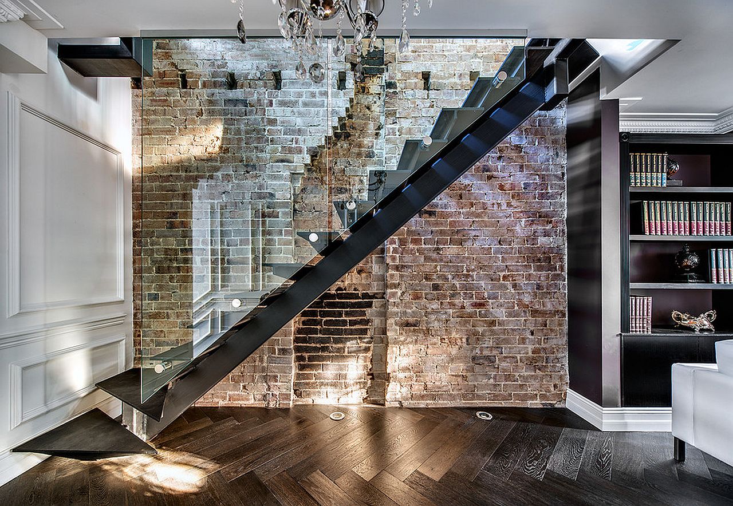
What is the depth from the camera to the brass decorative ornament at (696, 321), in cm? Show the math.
Edges: (671, 318), (716, 317)
Actual span across the view: about 36.7 cm
Apparent span = sqrt((716 - 671)^2 + (318 - 317)^2) = 45 px
Focal length: about 400 px
Depth = focal length * actual span / apparent span = 400 * 36.7 / 45 = 326.2 cm
